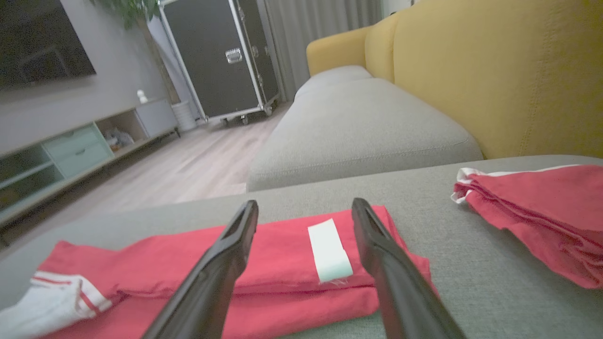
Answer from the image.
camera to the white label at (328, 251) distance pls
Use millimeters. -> Around 190 millimeters.
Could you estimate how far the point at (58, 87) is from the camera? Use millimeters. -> About 1898 millimeters.
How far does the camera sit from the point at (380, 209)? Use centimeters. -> It's 23.6 centimeters away.
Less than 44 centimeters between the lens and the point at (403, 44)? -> no
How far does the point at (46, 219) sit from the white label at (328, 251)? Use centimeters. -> About 225.3 centimeters apart.
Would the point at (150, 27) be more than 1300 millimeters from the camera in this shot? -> yes
